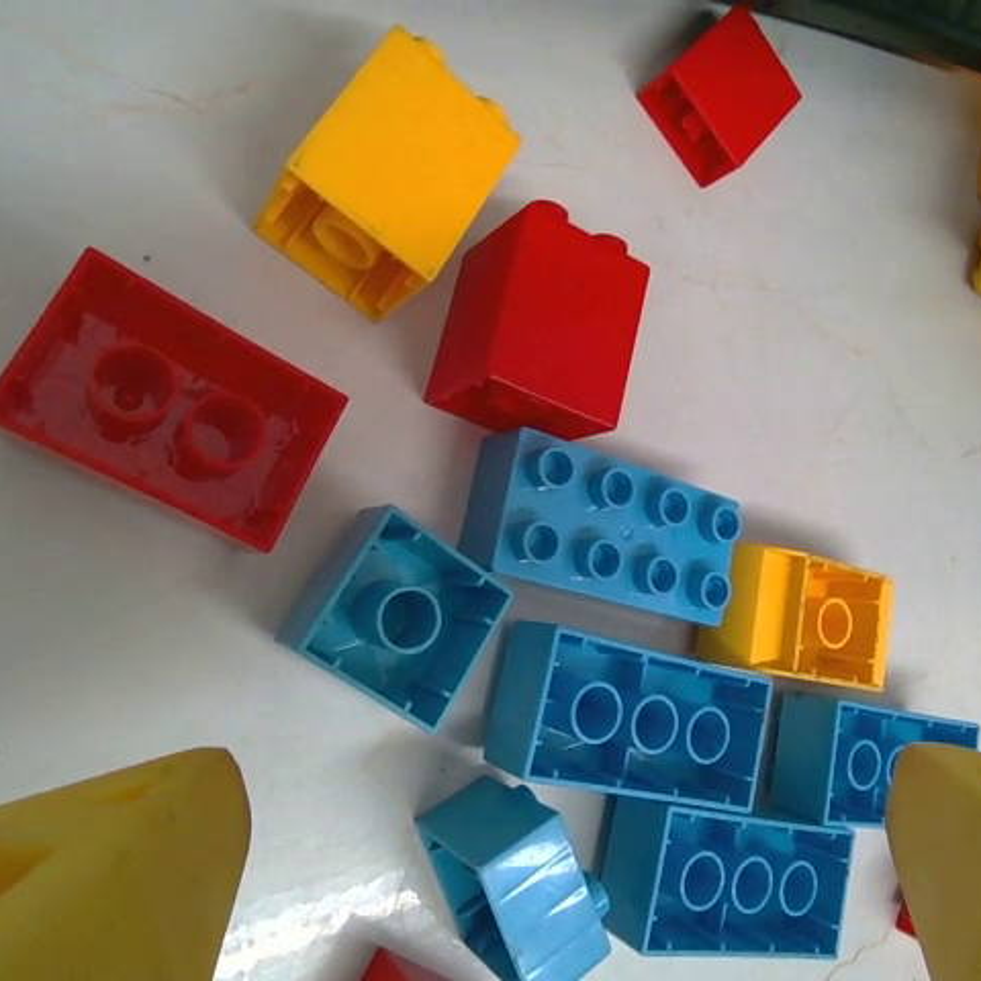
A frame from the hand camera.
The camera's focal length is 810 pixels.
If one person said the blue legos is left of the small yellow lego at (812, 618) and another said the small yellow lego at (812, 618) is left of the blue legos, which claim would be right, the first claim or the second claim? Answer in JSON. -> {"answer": "the first claim"}
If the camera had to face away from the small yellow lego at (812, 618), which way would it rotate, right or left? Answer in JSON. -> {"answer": "left"}
